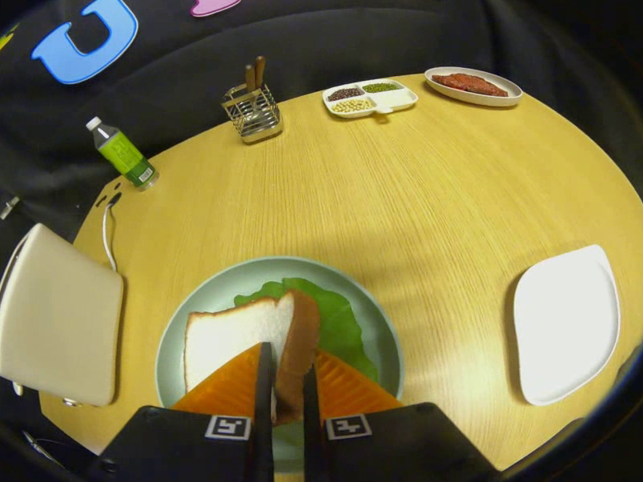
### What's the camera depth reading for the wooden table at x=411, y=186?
Maybe 11 in.

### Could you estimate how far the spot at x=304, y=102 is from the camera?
Depth: 19 in.

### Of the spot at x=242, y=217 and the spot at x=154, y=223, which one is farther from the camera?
That's the spot at x=154, y=223.

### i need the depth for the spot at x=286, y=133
Depth: 16 in.

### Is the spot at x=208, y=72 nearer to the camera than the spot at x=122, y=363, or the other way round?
The spot at x=122, y=363, it seems.

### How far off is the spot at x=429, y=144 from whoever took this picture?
About 12 in from the camera.

